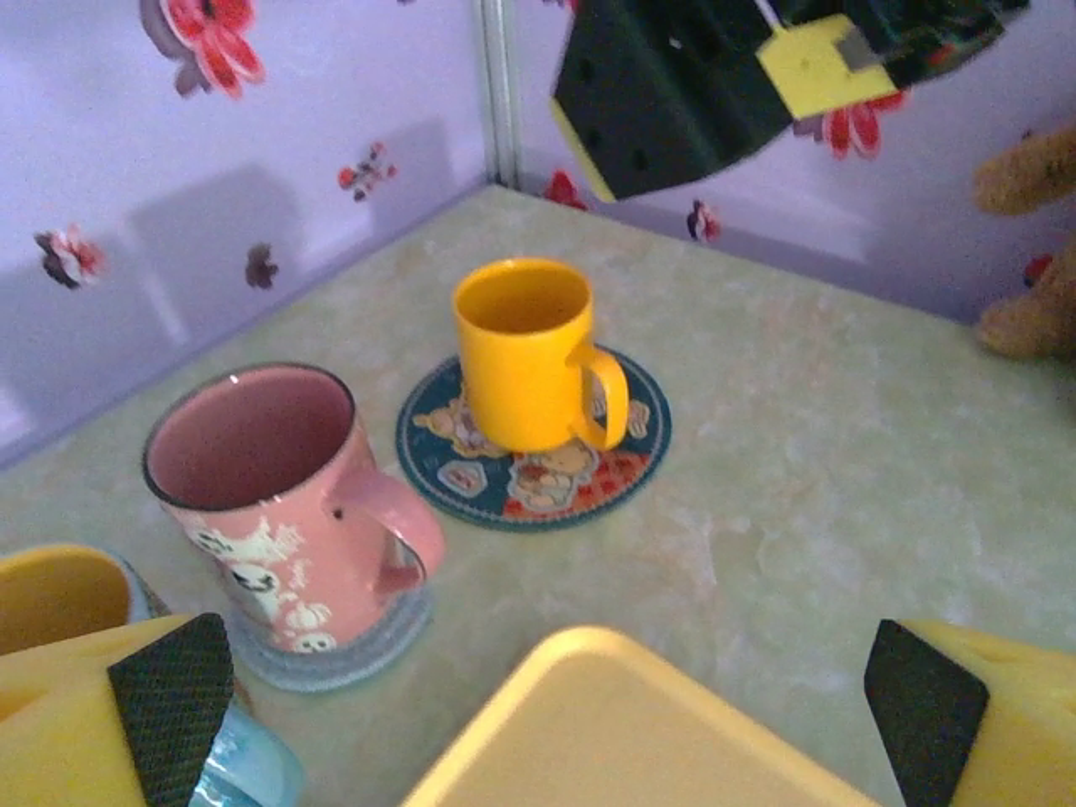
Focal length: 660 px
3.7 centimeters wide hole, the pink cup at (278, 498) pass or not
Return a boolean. false
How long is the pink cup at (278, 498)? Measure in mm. 137
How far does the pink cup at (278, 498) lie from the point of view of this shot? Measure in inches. 9.8
